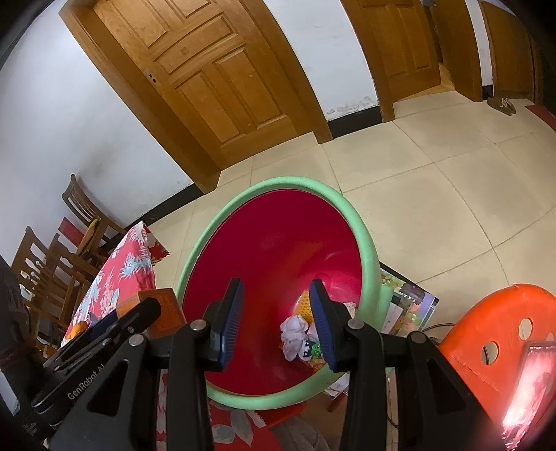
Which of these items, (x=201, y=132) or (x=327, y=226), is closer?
(x=327, y=226)

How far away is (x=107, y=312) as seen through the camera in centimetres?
26.8

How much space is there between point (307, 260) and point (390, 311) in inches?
7.20

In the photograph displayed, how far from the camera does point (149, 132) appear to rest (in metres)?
1.084

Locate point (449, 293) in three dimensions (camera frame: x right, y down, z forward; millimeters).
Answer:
(547, 202, 490)

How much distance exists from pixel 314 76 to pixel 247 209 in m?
1.033

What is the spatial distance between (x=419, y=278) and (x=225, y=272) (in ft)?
2.005

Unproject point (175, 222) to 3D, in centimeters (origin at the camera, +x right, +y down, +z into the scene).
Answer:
(-77.7, -6.0, 152.3)

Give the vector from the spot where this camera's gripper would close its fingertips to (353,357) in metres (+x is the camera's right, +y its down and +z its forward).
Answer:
(0.026, 0.008, -0.068)

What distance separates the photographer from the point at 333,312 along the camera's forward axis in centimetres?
8.5

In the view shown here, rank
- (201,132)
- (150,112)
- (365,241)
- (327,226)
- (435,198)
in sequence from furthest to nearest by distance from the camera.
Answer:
1. (201,132)
2. (150,112)
3. (435,198)
4. (327,226)
5. (365,241)

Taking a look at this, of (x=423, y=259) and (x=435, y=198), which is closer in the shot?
(x=423, y=259)

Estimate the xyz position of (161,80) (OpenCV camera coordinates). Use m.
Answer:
(-0.758, -0.990, 1.003)

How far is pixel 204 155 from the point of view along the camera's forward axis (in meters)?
1.452

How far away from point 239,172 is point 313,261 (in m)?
1.231

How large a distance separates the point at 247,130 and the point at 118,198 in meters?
1.261

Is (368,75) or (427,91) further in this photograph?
(427,91)

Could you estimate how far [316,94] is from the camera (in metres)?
0.989

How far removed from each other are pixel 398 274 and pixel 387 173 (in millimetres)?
668

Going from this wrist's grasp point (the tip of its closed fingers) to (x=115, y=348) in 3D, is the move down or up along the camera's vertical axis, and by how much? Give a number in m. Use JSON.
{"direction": "down", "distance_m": 0.032}

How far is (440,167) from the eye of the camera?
0.744 m

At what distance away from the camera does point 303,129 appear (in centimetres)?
135.9

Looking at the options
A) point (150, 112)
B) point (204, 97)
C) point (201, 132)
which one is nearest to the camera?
point (150, 112)

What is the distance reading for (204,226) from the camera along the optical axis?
1.290 meters

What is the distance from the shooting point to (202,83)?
3.514 feet

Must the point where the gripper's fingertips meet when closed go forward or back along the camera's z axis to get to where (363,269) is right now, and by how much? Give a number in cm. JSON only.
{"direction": "forward", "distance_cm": 2.0}

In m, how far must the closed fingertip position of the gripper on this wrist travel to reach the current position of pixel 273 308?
0.280
